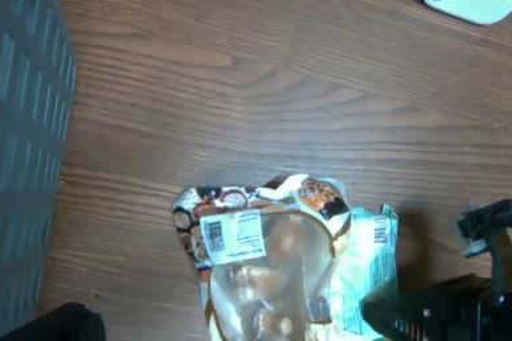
Looking at the picture, is the brown bag at <267, 296> down or up from the white barcode label? Just say which. down
Is the white barcode label too wide to fit between gripper fingers that open to 3 inches? nope
